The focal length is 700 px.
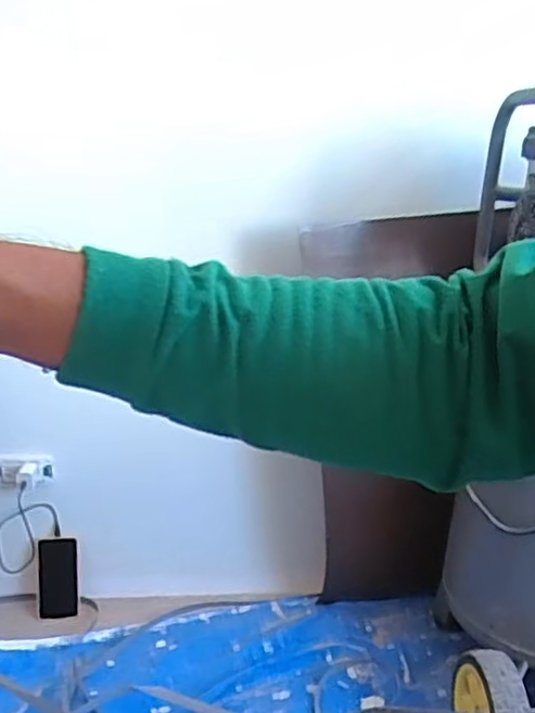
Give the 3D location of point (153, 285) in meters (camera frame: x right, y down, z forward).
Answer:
(-0.046, -0.028, 0.300)

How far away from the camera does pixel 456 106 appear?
3.527 feet

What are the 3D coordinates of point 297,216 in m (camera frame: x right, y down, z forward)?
(0.054, -0.232, 1.206)

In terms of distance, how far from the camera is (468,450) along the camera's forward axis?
34.5cm

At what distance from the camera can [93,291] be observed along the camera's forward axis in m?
0.29

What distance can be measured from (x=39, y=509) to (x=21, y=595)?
0.21 metres

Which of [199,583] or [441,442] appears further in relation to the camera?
[199,583]

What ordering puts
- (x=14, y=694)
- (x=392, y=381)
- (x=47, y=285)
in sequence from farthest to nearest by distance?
(x=14, y=694) → (x=392, y=381) → (x=47, y=285)

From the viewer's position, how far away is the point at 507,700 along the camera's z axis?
37.33 inches

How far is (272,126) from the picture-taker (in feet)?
3.29

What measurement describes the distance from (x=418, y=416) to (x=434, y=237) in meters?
0.94

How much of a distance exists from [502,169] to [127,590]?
1069 millimetres

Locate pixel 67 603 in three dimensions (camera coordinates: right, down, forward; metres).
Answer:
(-0.385, 0.483, 1.370)

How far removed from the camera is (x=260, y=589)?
146.3 centimetres

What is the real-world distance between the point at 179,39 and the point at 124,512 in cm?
90.5

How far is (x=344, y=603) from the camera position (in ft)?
4.66

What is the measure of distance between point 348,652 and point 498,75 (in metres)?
1.02

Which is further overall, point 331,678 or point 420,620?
point 420,620

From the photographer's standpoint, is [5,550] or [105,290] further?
[5,550]

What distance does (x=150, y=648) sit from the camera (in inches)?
50.53

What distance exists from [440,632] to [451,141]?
3.022ft

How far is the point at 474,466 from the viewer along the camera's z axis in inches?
13.80

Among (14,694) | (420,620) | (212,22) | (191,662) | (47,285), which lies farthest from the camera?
(420,620)
